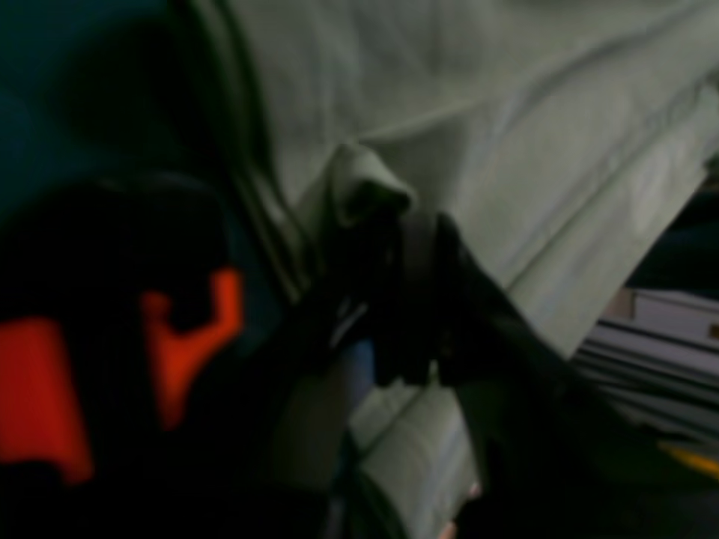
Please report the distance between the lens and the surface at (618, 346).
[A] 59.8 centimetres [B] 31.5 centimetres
B
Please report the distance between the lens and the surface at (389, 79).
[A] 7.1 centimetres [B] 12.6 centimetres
B
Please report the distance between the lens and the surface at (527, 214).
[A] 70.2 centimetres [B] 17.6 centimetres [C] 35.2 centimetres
B
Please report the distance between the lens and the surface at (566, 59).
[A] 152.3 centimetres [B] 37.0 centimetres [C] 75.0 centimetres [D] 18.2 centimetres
D
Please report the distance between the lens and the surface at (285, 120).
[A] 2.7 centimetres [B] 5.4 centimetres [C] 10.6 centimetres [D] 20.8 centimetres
C
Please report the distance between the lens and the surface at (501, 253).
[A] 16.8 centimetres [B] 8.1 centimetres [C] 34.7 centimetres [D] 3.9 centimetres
A
